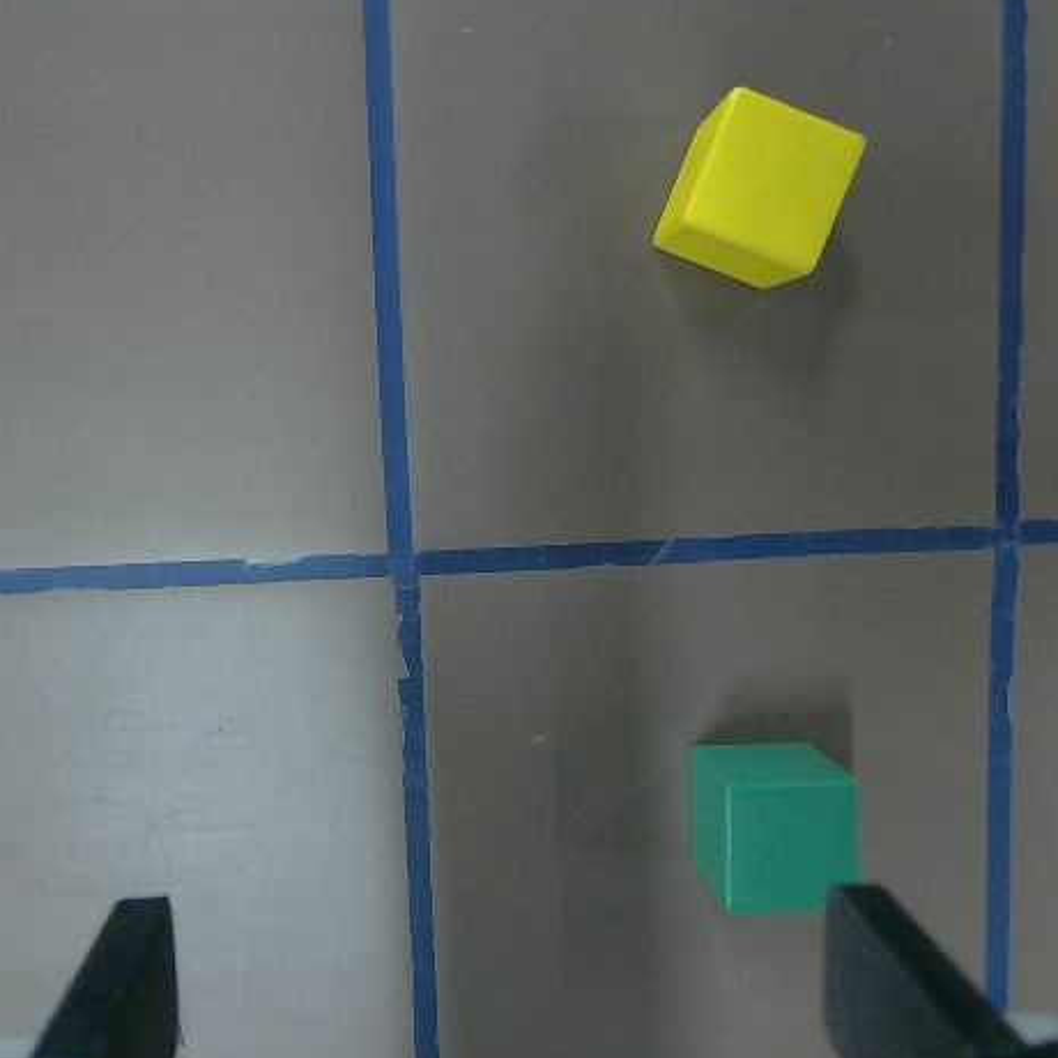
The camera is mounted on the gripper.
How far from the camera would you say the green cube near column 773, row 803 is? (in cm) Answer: 38.7 cm
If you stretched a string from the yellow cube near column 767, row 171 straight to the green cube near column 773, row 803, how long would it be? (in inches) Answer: 8.8 in
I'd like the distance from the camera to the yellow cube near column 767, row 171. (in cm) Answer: 36.1 cm
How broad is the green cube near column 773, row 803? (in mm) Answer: 62 mm
